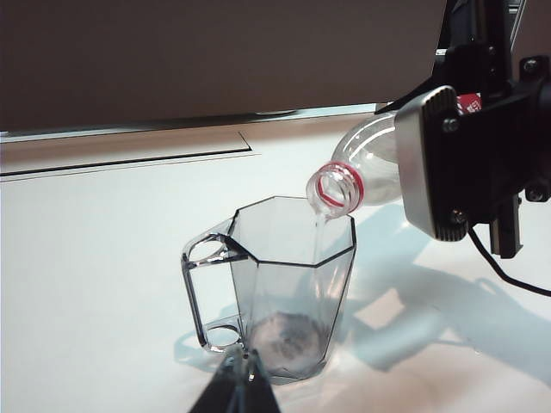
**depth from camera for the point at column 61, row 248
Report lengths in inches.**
~15.5 in

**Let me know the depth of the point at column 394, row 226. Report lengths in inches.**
~17.2 in

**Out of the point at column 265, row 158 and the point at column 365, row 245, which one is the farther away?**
the point at column 265, row 158

